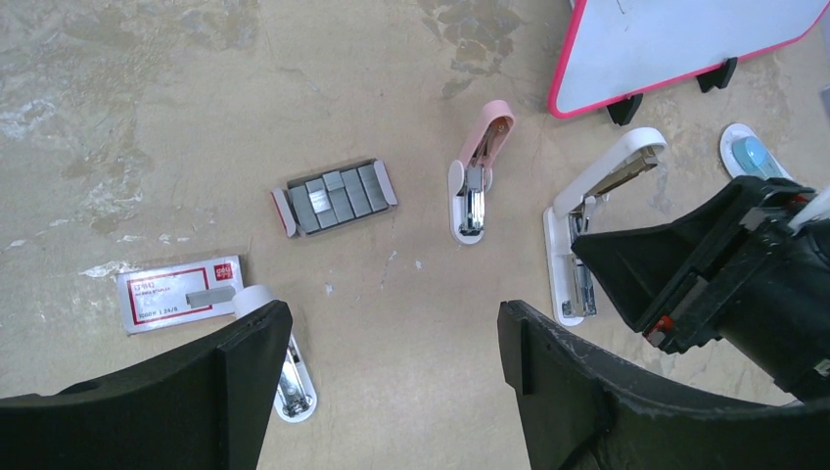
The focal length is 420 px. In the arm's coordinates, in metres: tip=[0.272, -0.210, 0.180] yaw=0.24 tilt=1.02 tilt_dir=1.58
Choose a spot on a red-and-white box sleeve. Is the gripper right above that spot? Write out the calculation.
Red-and-white box sleeve: pixel (180, 294)
Spot straight below the gripper: (330, 305)
Offset right in the picture ≈ -0.094 m
Offset up in the picture ≈ 0.008 m
Picture right, in the arm's axes = (cos(yaw), sin(yaw)) = (cos(0.24), sin(0.24)) = (0.971, 0.238)
Picture up, in the arm's axes = (-sin(yaw), cos(yaw)) = (-0.238, 0.971)
Move = offset right × picture right + offset up × picture up = -0.094 × (0.971, 0.238) + 0.008 × (-0.238, 0.971) = (-0.093, -0.015) m
Target = tip + move = (0.272, -0.210) + (-0.093, -0.015) = (0.179, -0.225) m
Length of the move = √((-0.093)² + (-0.015)²) = 0.094 m
Lined up (within 0.02 m)? 0.094 ≥ 0.02, so no
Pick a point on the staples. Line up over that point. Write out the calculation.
Staples: pixel (336, 197)
Spot straight below the gripper: (330, 305)
Offset right in the picture ≈ 0.001 m
Offset up in the picture ≈ 0.078 m
Picture right, in the arm's axes = (cos(yaw), sin(yaw)) = (cos(0.24), sin(0.24)) = (0.971, 0.238)
Picture up, in the arm's axes = (-sin(yaw), cos(yaw)) = (-0.238, 0.971)
Move = offset right × picture right + offset up × picture up = 0.001 × (0.971, 0.238) + 0.078 × (-0.238, 0.971) = (-0.018, 0.076) m
Target = tip + move = (0.272, -0.210) + (-0.018, 0.076) = (0.254, -0.134) m
Length of the move = √((-0.018)² + 0.076²) = 0.078 m
Lined up already (within 0.02 m)? 0.078 ≥ 0.02, so no
